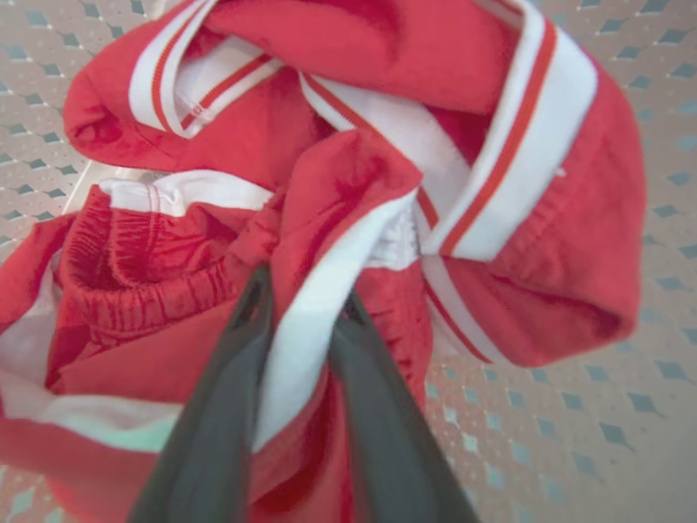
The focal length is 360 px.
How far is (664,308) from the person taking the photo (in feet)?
0.387

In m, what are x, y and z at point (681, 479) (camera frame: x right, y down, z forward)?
(0.090, 0.059, 0.100)

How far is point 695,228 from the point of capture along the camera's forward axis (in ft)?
0.385

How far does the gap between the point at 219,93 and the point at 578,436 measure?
16.9 centimetres

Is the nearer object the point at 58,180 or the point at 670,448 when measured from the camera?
the point at 670,448

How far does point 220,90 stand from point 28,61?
0.193ft

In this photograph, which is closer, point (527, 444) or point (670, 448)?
point (670, 448)

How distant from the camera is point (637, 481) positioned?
108 millimetres

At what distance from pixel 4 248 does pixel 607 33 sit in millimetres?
236

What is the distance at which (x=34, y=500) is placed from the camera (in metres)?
0.117

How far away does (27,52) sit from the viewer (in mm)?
91

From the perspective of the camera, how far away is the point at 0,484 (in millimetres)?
111

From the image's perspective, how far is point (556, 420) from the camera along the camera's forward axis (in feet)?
0.429

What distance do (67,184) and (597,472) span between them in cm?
22.3

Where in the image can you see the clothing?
(354,168)

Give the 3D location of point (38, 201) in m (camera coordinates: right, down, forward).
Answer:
(-0.128, -0.025, 0.130)

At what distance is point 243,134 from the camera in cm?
12.7
